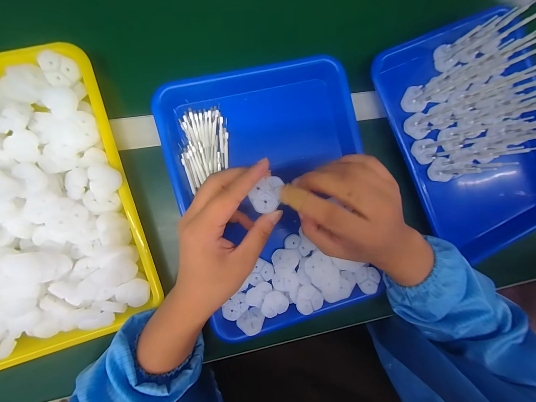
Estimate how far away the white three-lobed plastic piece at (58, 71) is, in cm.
26.9
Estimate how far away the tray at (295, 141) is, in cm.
31.6
